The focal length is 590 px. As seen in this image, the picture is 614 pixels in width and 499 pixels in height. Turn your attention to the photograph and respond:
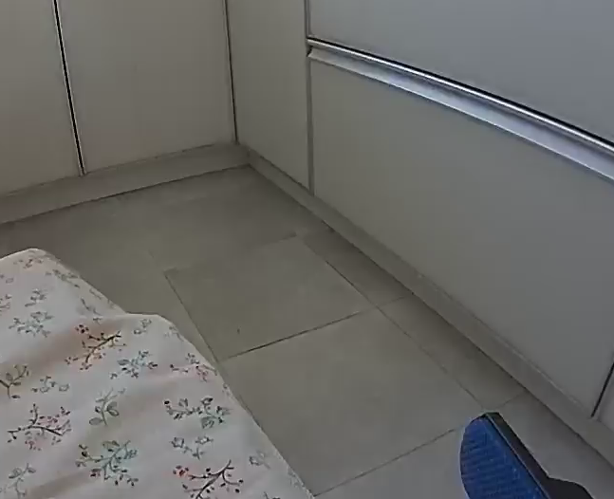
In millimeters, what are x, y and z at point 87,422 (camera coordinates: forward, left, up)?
(425, 171, -138)

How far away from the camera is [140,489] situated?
1.231 ft

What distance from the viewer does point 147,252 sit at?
1191 millimetres

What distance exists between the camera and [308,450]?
2.428ft

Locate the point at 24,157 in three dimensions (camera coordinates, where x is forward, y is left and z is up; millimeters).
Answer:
(1236, 651, 220)

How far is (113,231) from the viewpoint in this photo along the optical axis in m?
1.276

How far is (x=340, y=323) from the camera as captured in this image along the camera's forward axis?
979 mm

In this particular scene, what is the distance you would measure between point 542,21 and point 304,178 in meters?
0.705

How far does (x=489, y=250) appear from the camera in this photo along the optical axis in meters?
0.778

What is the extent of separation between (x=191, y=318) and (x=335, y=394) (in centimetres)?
30.3

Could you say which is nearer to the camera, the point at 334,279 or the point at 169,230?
the point at 334,279

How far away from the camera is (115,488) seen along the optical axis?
1.229 ft

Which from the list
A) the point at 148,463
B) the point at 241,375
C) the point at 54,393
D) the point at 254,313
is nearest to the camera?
the point at 148,463

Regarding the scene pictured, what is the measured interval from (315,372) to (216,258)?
1.264 ft

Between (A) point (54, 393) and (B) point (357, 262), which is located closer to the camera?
(A) point (54, 393)

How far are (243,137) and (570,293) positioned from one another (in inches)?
38.71

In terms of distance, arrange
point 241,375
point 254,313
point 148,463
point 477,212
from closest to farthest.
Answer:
point 148,463 < point 477,212 < point 241,375 < point 254,313

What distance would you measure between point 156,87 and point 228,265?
498mm

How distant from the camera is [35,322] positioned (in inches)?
20.75

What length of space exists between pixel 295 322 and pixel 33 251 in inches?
18.41

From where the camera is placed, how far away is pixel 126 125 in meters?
1.335

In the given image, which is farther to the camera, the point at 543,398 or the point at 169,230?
the point at 169,230

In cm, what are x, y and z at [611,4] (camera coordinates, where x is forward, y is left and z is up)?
(49.1, -31.1, 24.2)
